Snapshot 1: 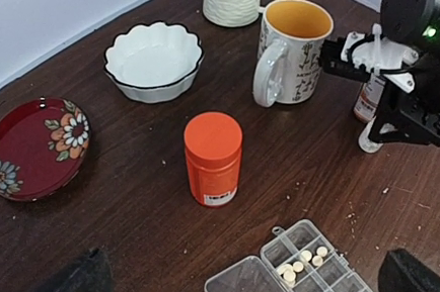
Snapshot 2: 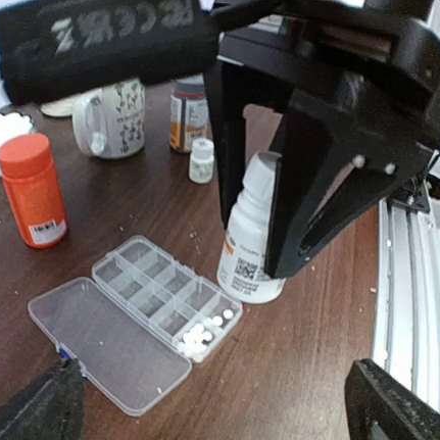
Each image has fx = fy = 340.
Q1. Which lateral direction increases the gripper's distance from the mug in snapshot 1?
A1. left

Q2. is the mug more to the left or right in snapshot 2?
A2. left

